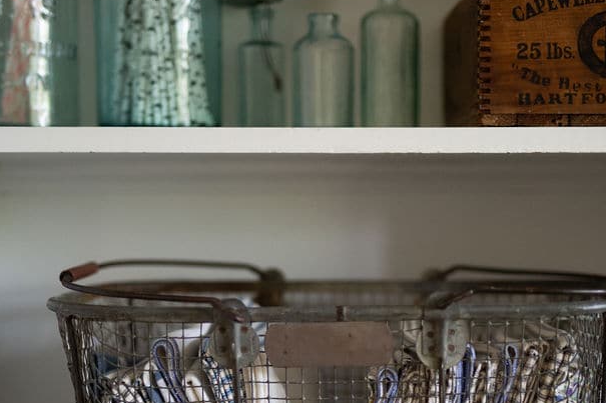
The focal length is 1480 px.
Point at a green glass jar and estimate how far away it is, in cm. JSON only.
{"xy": [260, 74], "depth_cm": 139.6}
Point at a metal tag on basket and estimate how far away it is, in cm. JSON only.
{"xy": [233, 337], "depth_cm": 109.0}
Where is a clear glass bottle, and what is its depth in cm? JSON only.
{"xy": [390, 60], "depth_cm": 136.3}
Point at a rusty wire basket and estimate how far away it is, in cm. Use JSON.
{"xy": [344, 399], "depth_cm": 114.6}
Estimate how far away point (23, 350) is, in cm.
146.9
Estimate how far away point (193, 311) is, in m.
1.09
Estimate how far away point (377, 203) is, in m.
1.47
